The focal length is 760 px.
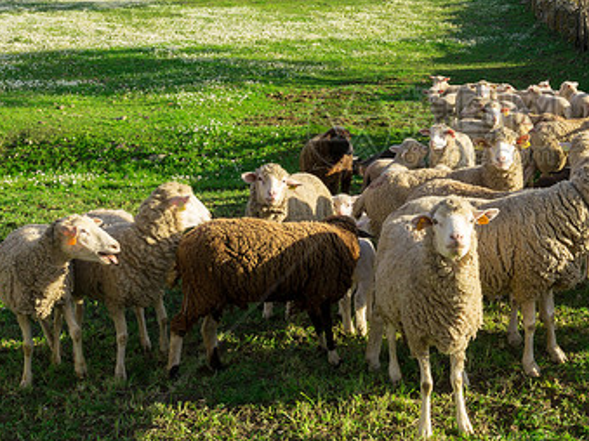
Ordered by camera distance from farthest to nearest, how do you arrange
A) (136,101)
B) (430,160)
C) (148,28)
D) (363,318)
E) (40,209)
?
(148,28) > (136,101) > (40,209) > (430,160) > (363,318)

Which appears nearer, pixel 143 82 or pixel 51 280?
pixel 51 280

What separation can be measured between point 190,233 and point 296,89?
15403mm

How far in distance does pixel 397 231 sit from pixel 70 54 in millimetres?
23965

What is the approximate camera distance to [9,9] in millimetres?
39849

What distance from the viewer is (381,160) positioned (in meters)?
11.8

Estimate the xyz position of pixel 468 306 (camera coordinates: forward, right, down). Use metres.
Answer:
(6.67, 1.54, 0.76)

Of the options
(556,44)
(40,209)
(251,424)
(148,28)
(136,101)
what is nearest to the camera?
(251,424)

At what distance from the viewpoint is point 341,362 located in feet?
26.6

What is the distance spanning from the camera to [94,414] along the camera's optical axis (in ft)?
25.1

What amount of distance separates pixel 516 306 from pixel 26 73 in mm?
21371

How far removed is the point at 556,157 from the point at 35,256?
689 centimetres

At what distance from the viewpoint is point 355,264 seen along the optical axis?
812 cm

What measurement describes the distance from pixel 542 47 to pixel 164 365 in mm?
23459

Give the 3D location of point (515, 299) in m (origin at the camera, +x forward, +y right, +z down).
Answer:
(7.53, 2.23, 0.80)

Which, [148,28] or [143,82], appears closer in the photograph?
[143,82]

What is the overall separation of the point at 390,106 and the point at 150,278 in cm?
1298

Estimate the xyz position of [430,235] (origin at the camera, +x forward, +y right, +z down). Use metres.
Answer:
(6.60, 1.19, 0.13)

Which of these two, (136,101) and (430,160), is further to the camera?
(136,101)

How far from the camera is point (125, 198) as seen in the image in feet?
45.7

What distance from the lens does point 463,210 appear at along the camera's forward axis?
6290mm

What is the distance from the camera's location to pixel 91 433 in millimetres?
7335

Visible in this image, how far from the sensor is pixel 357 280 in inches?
334
